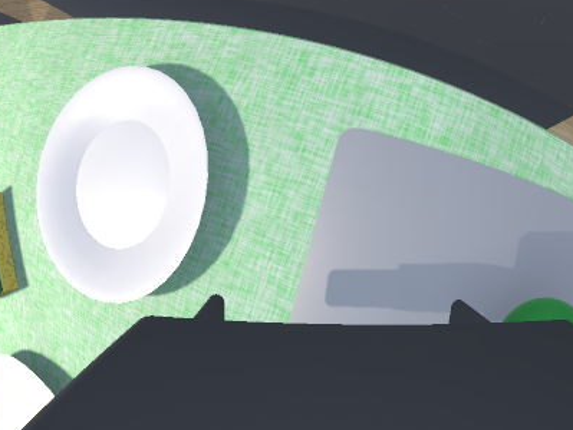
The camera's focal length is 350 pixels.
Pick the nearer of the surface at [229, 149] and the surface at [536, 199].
surface at [536, 199]
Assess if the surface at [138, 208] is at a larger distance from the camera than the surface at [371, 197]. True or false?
True.
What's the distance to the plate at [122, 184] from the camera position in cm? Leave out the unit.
23.0
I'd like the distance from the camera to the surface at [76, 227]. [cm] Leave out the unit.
23.9
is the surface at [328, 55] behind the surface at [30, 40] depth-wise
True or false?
False.
